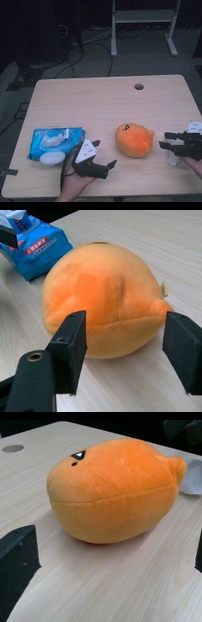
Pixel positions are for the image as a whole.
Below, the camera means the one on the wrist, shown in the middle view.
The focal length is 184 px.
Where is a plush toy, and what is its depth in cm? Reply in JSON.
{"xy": [106, 298], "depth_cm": 14.4}
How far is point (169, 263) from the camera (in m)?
0.317
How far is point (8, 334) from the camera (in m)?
0.272
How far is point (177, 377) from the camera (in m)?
0.184
